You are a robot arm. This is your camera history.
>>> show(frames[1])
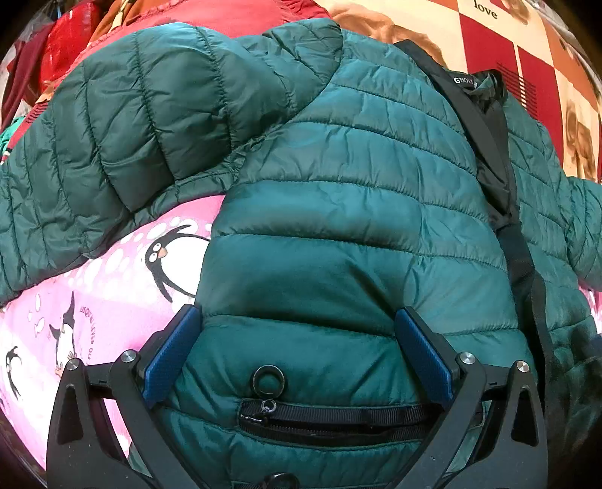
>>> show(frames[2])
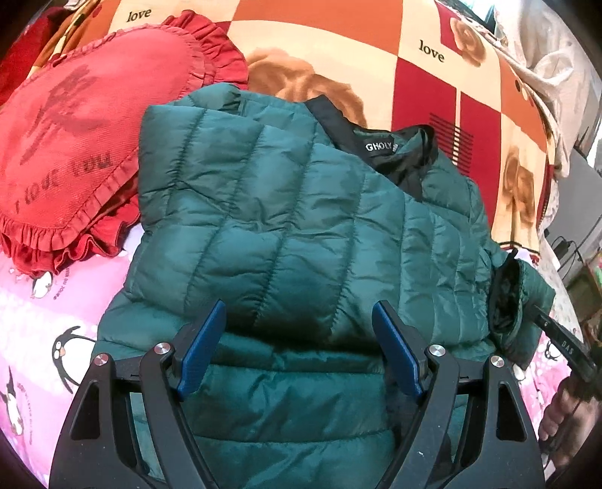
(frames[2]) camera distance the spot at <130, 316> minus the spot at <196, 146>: -4 cm
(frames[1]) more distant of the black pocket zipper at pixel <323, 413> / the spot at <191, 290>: the spot at <191, 290>
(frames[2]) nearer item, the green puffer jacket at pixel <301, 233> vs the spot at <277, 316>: the spot at <277, 316>
